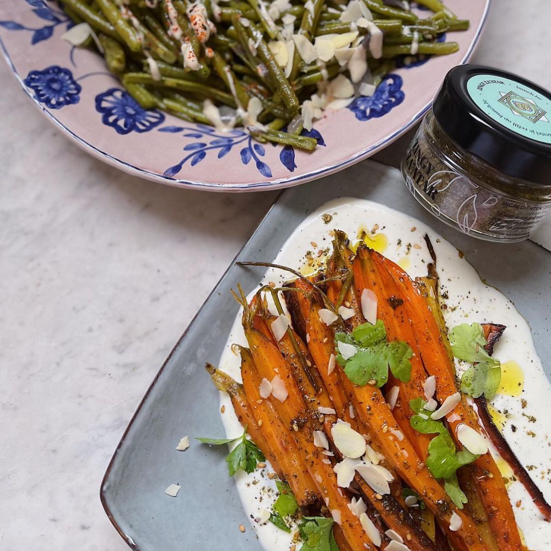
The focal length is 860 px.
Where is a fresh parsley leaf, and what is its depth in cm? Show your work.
Pixel: (477, 356)
Opposite edges: (462, 323), (489, 399)
Apparent size = √((489 − 462)² + (399 − 323)²) = 81 px
Physical size ≈ 4.1 cm
Depth = focal length × physical size / apparent size = 860 × 4.1 / 81 = 43.5 cm
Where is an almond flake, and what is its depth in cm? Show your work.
Pixel: (347, 441)
Opposite edges: (333, 425), (361, 455)
Apparent size = √((361 − 333)² + (455 − 425)²) = 41 px
Physical size ≈ 2.0 cm
Depth = focal length × physical size / apparent size = 860 × 2.0 / 41 = 42.0 cm
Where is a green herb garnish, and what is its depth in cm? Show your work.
Pixel: (441, 452)
Opposite edges: (416, 398), (465, 502)
Apparent size = √((465 − 416)² + (502 − 398)²) = 115 px
Physical size ≈ 5.5 cm
Depth = focal length × physical size / apparent size = 860 × 5.5 / 115 = 41.1 cm
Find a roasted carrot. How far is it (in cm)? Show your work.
Pixel: (277, 436)
Opposite edges: (239, 349), (309, 503)
Apparent size = √((309 − 239)² + (503 − 349)²) = 169 px
Physical size ≈ 8.3 cm
Depth = focal length × physical size / apparent size = 860 × 8.3 / 169 = 42.2 cm
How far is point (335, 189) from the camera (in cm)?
47.7
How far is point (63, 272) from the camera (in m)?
0.505
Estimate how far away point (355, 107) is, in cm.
47.4
